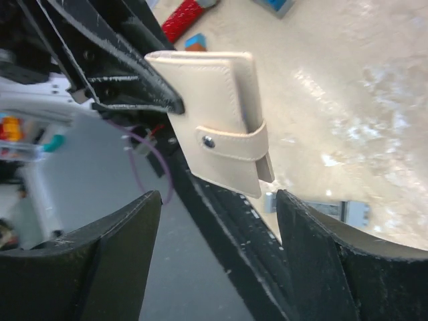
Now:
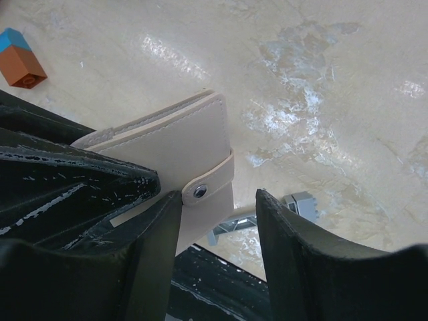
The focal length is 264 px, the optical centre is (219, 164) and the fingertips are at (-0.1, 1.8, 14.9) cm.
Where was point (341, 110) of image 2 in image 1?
[426, 138]
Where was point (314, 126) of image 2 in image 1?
[394, 146]
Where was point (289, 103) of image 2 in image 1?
[376, 121]
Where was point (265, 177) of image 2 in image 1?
[331, 177]
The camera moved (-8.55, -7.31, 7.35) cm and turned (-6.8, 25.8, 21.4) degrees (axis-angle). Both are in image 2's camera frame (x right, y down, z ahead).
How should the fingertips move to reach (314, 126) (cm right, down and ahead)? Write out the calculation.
Match in image 1: (394, 146)
Lens distortion: small
Without the rotation = (394, 146) rotated by (6.8, -25.8, -21.4) degrees = (239, 85)
Disparity in x = 239 − 314 = -75 px
Pixels from centre = 239 − 219 = 20 px
Depth = (focal length × move right − pixels from centre × move ahead) ÷ disparity = (264 × (-8.55) − 20 × 7.35) ÷ (-75) = (-2257.2 − 147) ÷ (-75) = -2404.2 ÷ (-75) = 32.1 cm
Right of the camera ≈ 11.7 cm
Down from the camera ≈ -4.6 cm
Offset = (right, down, depth) − fingertips = (11.7, -4.6, 32.1) − (-0.1, 1.8, 14.9) = (11.8, -6.4, 17.2) cm
Would the fingertips close on that exact spot? no
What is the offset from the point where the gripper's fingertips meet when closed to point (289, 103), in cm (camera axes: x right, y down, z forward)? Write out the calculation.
Match in image 1: (376, 121)
Lens distortion: small
Without the rotation = (376, 121) rotated by (6.8, -25.8, -21.4) degrees = (218, 67)
Disparity in x = 218 − 289 = -71 px
Pixels from centre = 218 − 219 = -1 px
Depth = (focal length × move right − pixels from centre × move ahead) ÷ disparity = (264 × (-8.55) − (-1) × 7.35) ÷ (-71) = (-2257.2 − (-7.35)) ÷ (-71) = -2249.85 ÷ (-71) = 31.7 cm
Right of the camera = (x − centre x) × depth ÷ focal length = (289 − 219) × 31.7 ÷ 264 = 8.4 cm
Down from the camera = (y − centre y) × depth ÷ focal length = (103 − 164) × 31.7 ÷ 264 = -7.3 cm
Offset = (right, down, depth) − fingertips = (8.4, -7.3, 31.7) − (-0.1, 1.8, 14.9) = (8.5, -9.1, 16.8) cm
Would the fingertips close on that exact spot? no
